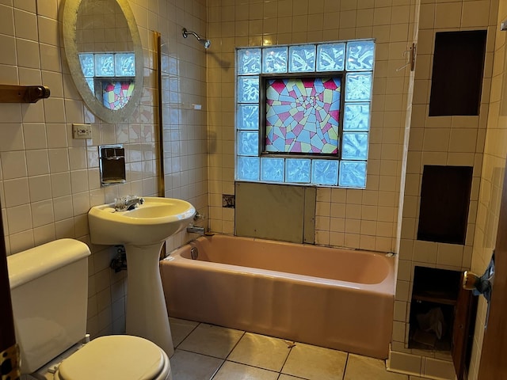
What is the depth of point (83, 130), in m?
1.882
